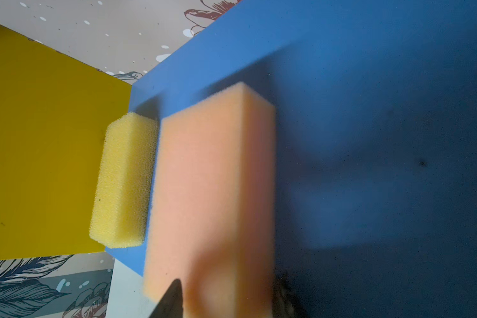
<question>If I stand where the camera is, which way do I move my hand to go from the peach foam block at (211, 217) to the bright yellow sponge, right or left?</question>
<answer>left</answer>
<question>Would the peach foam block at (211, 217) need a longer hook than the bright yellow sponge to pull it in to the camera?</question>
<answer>no</answer>
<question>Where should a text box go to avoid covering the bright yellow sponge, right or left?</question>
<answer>right</answer>
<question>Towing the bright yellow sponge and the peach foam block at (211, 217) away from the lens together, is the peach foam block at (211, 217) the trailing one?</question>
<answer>yes</answer>
